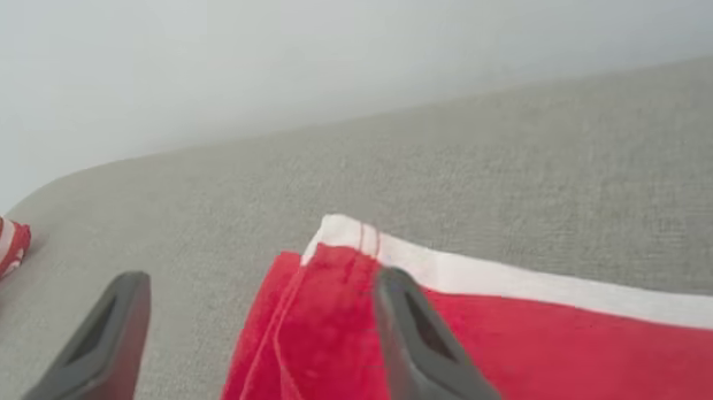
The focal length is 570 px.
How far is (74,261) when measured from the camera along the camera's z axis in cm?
42.5

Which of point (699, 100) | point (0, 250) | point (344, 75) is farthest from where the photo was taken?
point (344, 75)

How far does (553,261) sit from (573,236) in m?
0.015

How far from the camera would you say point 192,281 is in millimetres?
329

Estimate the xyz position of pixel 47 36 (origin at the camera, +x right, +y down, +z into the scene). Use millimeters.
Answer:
(-341, -183, 606)

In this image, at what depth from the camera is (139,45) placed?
57.9 cm

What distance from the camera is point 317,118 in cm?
56.9

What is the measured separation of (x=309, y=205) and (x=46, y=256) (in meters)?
0.265

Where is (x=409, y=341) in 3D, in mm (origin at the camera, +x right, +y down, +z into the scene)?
(9, 23, 92)

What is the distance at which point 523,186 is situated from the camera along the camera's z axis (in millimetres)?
276

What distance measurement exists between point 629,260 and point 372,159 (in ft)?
0.568

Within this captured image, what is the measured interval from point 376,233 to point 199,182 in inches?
8.14

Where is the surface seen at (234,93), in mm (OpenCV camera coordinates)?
(-126, -109, 581)

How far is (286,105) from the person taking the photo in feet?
1.872

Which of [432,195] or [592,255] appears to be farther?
[432,195]

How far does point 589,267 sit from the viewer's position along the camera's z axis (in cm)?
22.1

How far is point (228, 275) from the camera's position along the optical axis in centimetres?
31.9

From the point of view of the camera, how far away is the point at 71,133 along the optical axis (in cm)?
70.0

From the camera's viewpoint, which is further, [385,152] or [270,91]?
[270,91]

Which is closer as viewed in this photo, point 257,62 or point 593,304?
point 593,304

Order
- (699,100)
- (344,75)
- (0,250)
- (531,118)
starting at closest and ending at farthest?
(699,100) → (531,118) → (0,250) → (344,75)

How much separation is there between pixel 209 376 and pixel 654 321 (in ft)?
0.606

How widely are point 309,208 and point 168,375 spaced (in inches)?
5.06
